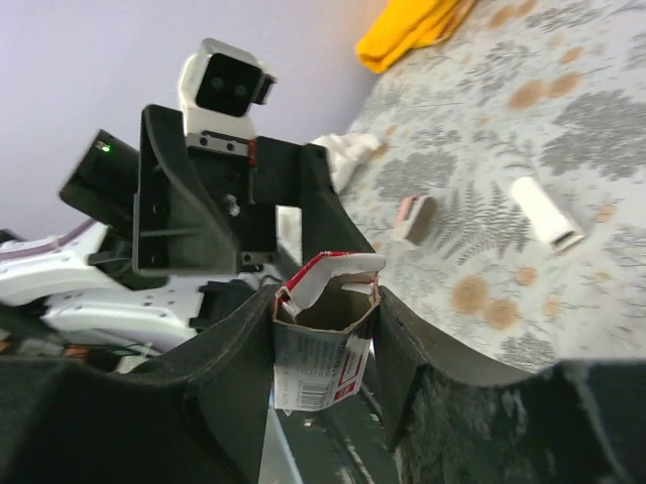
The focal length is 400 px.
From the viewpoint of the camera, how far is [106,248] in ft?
1.219

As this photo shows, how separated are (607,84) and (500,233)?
0.166 metres

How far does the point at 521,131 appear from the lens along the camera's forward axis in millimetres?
418

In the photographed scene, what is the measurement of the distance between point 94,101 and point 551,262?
70.1cm

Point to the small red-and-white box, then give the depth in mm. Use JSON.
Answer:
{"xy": [313, 373], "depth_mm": 133}

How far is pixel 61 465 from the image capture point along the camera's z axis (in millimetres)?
34

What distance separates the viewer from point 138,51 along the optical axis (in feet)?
2.111

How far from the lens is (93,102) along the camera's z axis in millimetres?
646

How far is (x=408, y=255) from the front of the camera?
0.473 m

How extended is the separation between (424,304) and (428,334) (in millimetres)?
336

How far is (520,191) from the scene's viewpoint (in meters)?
0.336

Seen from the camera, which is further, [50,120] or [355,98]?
[355,98]

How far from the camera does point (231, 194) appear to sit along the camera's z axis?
283 mm

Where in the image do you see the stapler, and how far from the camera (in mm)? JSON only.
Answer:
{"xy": [414, 218], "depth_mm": 452}

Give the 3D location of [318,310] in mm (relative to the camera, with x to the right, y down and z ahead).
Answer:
(-3, 22, 139)

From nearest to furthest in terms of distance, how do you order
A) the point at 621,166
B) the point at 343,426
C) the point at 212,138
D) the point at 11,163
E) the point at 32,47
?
the point at 212,138 < the point at 621,166 < the point at 343,426 < the point at 32,47 < the point at 11,163

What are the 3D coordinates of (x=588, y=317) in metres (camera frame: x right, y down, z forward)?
(0.193, 0.052, 0.288)

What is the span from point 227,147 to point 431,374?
0.805 ft
